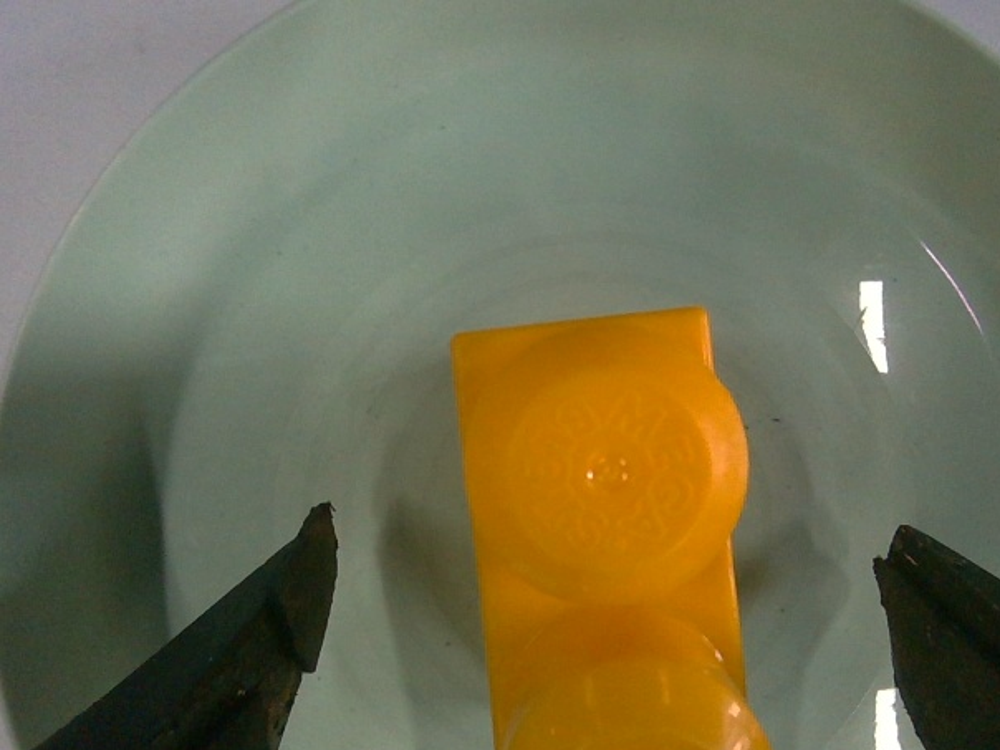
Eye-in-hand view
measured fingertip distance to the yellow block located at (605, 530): 3 centimetres
